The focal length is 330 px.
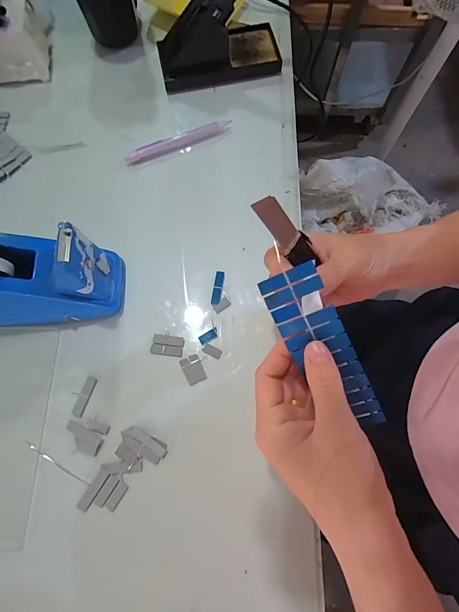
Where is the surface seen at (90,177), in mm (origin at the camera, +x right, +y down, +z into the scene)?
(-173, -160, 412)

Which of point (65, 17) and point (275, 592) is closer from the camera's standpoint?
point (275, 592)

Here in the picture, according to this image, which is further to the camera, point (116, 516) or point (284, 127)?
point (284, 127)

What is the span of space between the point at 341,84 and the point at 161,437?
146.7cm

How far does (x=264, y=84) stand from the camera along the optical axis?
454mm

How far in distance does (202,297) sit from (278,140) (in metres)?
0.235

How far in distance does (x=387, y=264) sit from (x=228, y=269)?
6.52 inches

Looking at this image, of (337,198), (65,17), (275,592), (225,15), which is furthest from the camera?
(337,198)

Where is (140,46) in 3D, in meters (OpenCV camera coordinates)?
(-0.126, -0.368, 0.470)

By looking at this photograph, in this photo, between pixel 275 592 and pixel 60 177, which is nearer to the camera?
pixel 275 592

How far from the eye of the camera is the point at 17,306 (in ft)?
1.059

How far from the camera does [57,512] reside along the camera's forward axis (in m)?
0.309

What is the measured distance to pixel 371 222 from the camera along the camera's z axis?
0.875 metres

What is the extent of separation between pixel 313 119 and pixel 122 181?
1.215 m

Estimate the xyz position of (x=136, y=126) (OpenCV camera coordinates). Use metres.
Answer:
(-0.122, -0.236, 0.436)

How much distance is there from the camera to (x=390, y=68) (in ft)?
3.945

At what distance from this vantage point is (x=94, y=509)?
0.305m

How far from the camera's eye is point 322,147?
1401 mm

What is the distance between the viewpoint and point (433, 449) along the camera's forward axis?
0.353 meters

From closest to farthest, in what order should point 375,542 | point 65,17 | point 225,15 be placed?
point 375,542, point 225,15, point 65,17

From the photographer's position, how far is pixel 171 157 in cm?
41.1

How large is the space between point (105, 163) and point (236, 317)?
0.259 metres

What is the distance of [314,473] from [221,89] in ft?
1.554
